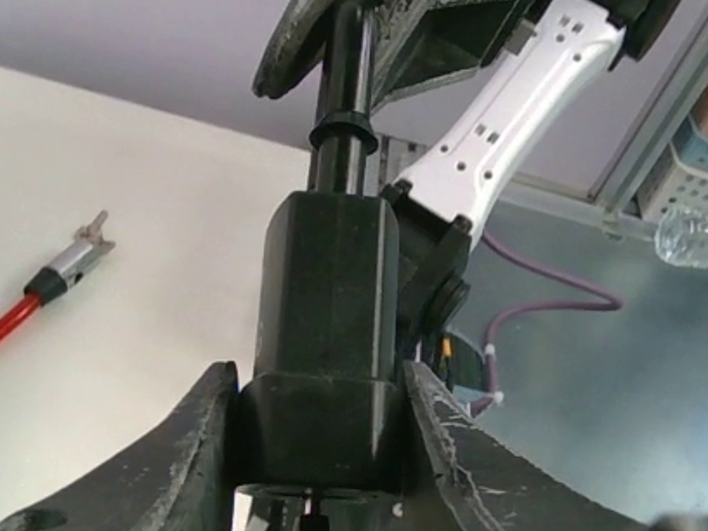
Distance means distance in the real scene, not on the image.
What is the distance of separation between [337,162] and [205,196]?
551 millimetres

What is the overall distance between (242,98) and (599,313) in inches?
16.65

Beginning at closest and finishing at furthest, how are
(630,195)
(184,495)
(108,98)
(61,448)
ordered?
(184,495)
(61,448)
(108,98)
(630,195)

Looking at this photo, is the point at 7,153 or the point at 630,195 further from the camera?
the point at 630,195

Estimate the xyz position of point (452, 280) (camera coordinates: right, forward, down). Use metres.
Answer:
(0.061, 0.472, 0.010)

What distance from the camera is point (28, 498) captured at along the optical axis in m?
0.43

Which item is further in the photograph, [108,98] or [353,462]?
[108,98]

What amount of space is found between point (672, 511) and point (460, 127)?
0.33 metres

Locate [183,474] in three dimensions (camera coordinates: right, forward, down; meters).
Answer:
(-0.020, 0.087, 0.025)

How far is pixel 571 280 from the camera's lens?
2.377 ft

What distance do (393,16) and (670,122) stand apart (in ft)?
2.26

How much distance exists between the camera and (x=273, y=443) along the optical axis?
9.9cm

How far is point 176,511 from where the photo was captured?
0.247ft

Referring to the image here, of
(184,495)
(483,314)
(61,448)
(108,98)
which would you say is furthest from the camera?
(108,98)

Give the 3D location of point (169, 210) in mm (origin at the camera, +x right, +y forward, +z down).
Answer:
(-160, 644, -47)

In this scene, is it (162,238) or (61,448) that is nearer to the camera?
(61,448)

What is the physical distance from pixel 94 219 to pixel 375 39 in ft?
1.68

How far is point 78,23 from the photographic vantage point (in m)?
0.75

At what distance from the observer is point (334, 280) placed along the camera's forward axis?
119 mm

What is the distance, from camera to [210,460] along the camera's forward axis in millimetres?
92

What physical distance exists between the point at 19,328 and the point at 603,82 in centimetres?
57.9

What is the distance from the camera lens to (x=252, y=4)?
0.73 meters

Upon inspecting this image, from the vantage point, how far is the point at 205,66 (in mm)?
772
